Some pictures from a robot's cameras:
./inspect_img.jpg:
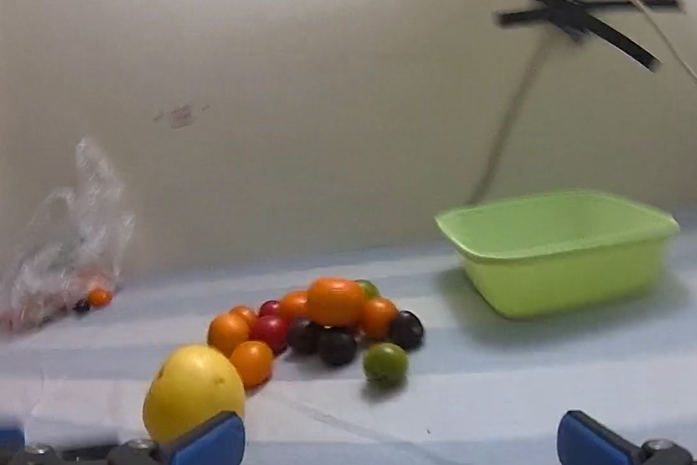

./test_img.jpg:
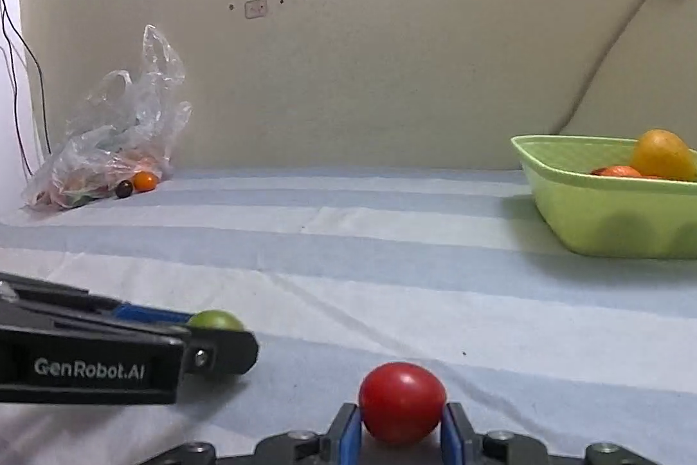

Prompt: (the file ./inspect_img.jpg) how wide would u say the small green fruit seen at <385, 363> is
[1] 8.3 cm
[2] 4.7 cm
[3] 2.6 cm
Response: [3] 2.6 cm

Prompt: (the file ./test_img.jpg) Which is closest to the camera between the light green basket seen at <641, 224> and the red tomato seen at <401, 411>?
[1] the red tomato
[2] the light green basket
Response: [1] the red tomato

